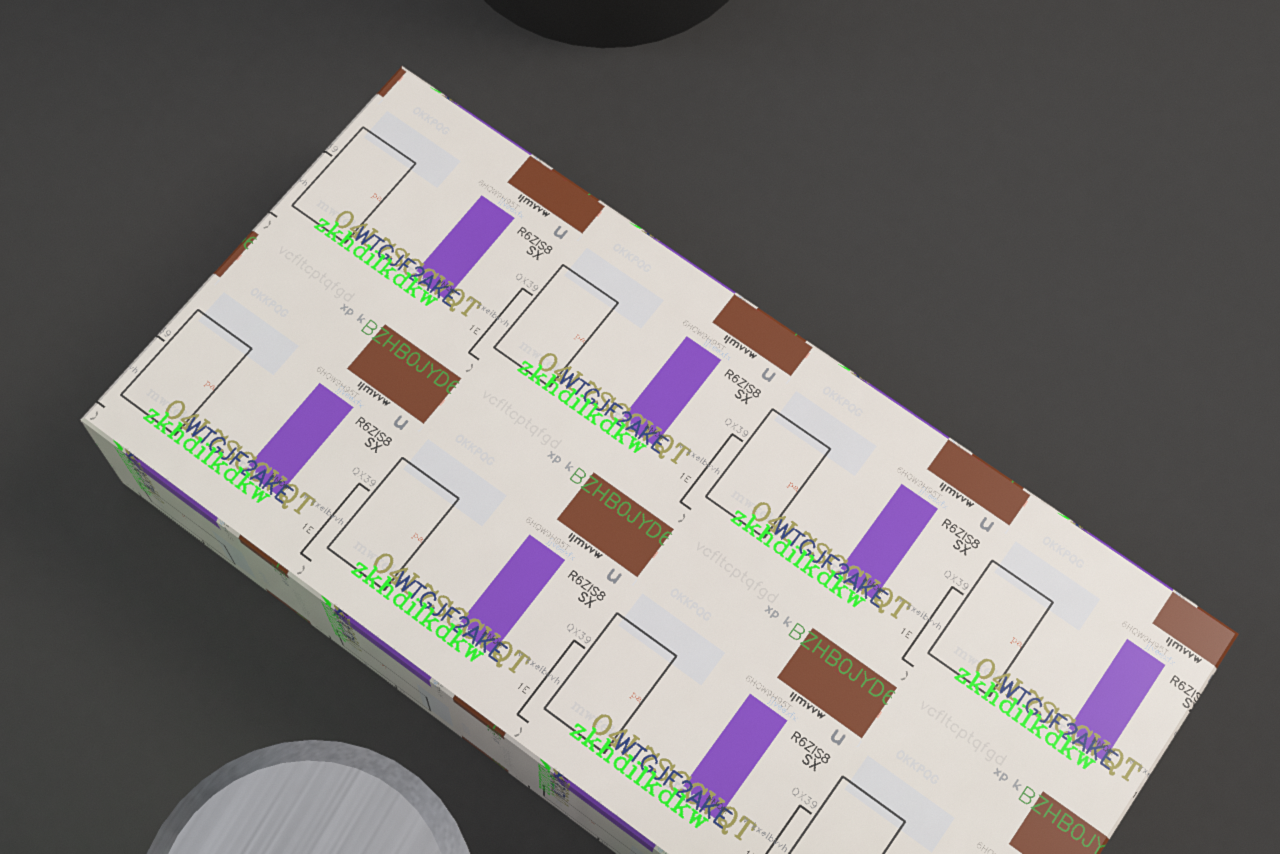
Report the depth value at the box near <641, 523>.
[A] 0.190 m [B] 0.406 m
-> B
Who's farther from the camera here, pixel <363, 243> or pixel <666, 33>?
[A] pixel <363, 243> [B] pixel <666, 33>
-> B
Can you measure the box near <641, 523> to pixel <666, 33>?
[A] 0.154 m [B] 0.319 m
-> A
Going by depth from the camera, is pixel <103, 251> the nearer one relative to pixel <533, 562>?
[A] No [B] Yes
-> A
